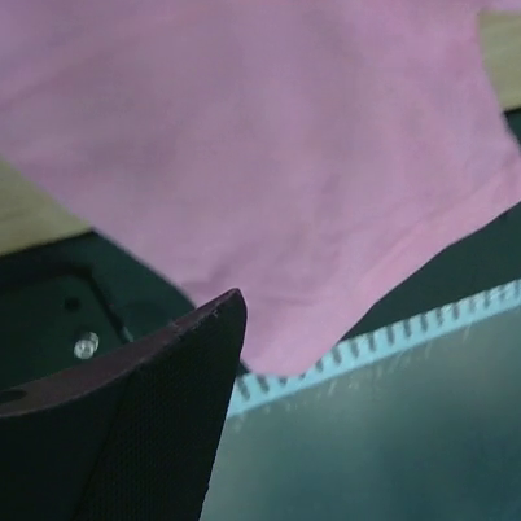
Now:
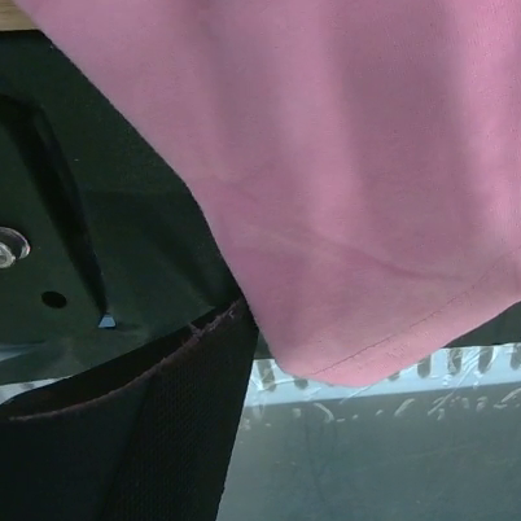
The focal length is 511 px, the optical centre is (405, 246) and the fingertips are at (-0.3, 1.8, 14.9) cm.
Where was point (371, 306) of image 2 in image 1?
[292, 325]
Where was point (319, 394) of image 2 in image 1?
[280, 393]
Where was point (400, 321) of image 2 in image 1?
[309, 329]
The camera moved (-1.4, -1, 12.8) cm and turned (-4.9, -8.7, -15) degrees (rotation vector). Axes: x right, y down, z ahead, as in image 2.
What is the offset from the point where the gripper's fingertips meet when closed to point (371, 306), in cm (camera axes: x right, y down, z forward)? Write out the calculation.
Same point in image 1: (292, 325)
Lens distortion: small
With the camera's turn undone = (292, 325) rotated by (4.9, 8.7, 15) degrees = (361, 259)
Parallax in y = 259 - 306 = -47 px
Pixels from centre = 259 - 246 = 13 px
Depth = (focal length * move down - pixels from centre * move ahead) / parallax = (511 * (-1) - 13 * 12.8) / (-47) = (-511 - 166.4) / (-47) = -677.4 / (-47) = 14.4 cm
Right of the camera = (x - centre x) * depth / focal length = (371 - 405) * 14.4 / 511 = -1.0 cm
Down from the camera = (y - centre y) * depth / focal length = (306 - 246) * 14.4 / 511 = 1.7 cm
Offset = (right, down, depth) - fingertips = (-1.0, 1.7, 14.4) - (-0.3, 1.8, 14.9) = (-0.7, -0.1, -0.5) cm
Would the fingertips close on that exact spot? yes
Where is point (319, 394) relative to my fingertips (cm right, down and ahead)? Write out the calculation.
Same point in image 1: (280, 393)
Lens distortion: small
With the camera's turn undone = (280, 393) rotated by (4.9, 8.7, 15) degrees = (334, 318)
Parallax in y = 318 - 394 = -76 px
Pixels from centre = 318 - 246 = 72 px
Depth = (focal length * move down - pixels from centre * move ahead) / parallax = (511 * (-1) - 72 * 12.8) / (-76) = (-511 - 921.6) / (-76) = -1432.6 / (-76) = 18.8 cm
Right of the camera = (x - centre x) * depth / focal length = (319 - 405) * 18.8 / 511 = -3.2 cm
Down from the camera = (y - centre y) * depth / focal length = (394 - 246) * 18.8 / 511 = 5.4 cm
Offset = (right, down, depth) - fingertips = (-3.2, 5.4, 18.8) - (-0.3, 1.8, 14.9) = (-2.9, 3.6, 3.9) cm
Would the fingertips close on that exact spot? no
